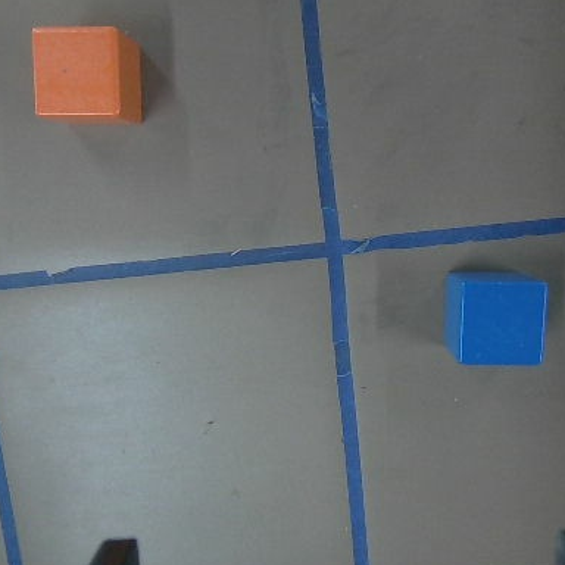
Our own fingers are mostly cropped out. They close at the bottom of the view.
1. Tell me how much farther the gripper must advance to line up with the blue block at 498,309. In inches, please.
Looks like 9.4 inches.
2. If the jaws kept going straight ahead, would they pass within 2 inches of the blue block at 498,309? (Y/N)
N
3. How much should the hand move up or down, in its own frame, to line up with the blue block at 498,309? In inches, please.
The gripper should go 1.1 inches up.
